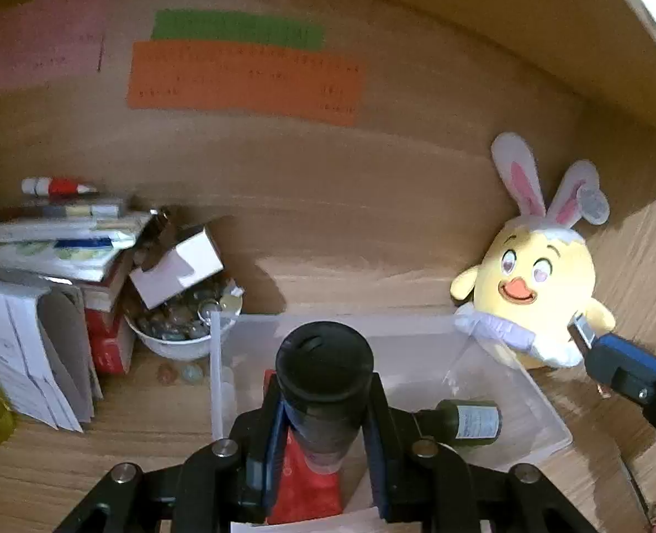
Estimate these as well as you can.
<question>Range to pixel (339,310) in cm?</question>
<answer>Pixel (339,310) sits about 41.6 cm away.</answer>
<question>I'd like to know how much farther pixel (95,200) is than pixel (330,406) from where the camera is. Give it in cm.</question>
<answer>My estimate is 15.7 cm.</answer>
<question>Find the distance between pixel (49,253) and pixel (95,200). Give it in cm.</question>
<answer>roughly 8.7 cm</answer>
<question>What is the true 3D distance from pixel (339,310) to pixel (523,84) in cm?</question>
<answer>Around 36.8 cm.</answer>
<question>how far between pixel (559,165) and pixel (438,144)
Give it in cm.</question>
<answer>I get 21.6 cm.</answer>
